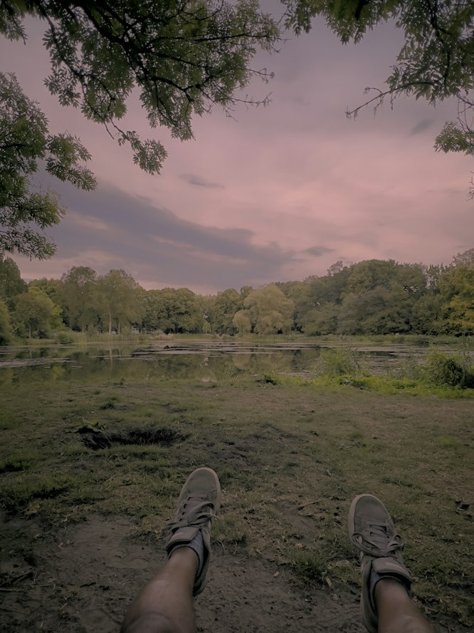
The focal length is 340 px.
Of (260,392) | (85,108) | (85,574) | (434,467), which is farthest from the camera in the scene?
(260,392)

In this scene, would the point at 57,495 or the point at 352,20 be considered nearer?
the point at 57,495

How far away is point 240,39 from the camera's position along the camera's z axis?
6.25 meters

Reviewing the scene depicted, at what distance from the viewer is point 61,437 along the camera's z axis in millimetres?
4734

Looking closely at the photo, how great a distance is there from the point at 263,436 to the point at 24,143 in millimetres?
7609

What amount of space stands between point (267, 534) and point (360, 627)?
37.9 inches

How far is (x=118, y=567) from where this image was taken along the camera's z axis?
204cm

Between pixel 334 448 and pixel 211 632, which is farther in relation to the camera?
pixel 334 448

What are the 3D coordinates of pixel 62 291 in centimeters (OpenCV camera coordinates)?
(-2919, -307, 5816)

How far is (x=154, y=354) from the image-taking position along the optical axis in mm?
23788

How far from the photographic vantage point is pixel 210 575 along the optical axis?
6.53 feet

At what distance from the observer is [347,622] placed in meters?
1.60

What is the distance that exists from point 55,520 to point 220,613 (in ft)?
5.64

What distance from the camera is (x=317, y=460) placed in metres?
4.01

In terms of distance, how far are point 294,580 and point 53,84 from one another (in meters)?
7.91

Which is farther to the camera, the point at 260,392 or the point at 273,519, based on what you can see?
the point at 260,392

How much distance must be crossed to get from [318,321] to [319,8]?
61.6m

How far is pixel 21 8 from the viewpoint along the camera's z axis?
18.4 ft

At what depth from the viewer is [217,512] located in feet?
8.88

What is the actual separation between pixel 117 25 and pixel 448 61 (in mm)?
5300

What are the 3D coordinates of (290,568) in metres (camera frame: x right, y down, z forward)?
(0.38, 1.76, 2.05)

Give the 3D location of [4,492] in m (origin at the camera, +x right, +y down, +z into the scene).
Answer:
(-2.21, 1.71, 2.98)

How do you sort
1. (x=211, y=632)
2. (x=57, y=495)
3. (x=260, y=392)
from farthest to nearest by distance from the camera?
(x=260, y=392)
(x=57, y=495)
(x=211, y=632)
